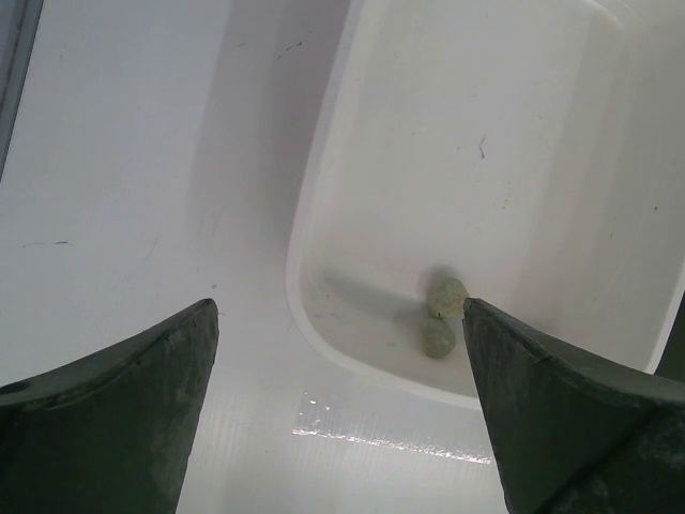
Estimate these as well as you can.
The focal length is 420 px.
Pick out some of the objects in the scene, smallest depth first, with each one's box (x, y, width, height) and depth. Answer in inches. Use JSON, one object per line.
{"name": "small green ball", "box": [422, 318, 34, 41], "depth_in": 12.6}
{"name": "small green ball", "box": [427, 278, 42, 40], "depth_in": 12.9}
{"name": "white plastic tray", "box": [287, 0, 398, 408], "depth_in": 13.7}

